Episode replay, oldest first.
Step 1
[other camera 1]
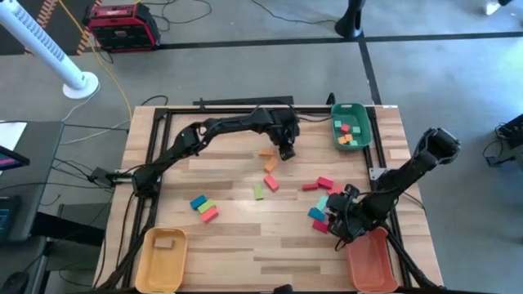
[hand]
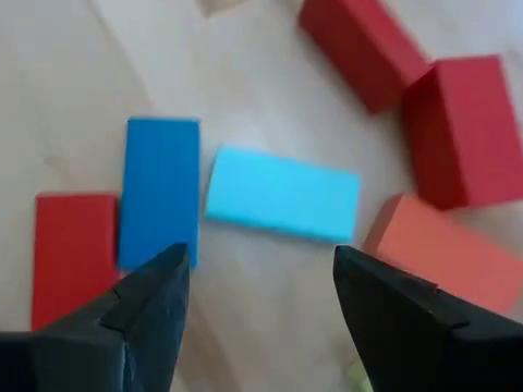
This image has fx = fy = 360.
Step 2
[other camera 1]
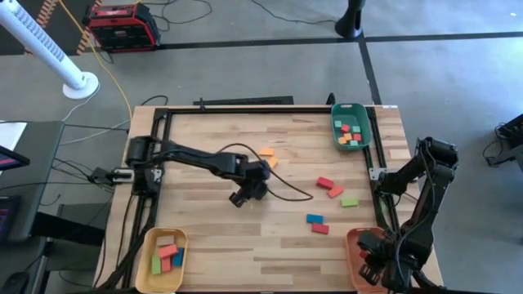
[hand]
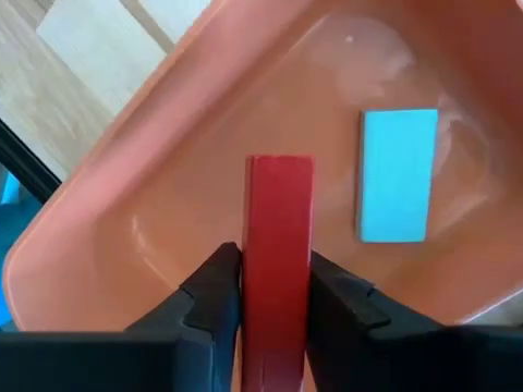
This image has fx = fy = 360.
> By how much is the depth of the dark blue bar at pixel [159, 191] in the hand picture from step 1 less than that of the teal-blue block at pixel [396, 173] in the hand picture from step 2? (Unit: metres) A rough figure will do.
0.02
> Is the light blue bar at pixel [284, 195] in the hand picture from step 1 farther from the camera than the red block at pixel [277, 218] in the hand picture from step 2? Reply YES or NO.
YES
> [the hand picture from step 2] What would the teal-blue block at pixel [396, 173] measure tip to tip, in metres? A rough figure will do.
0.06
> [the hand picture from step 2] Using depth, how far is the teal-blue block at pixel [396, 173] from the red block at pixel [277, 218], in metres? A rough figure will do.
0.10
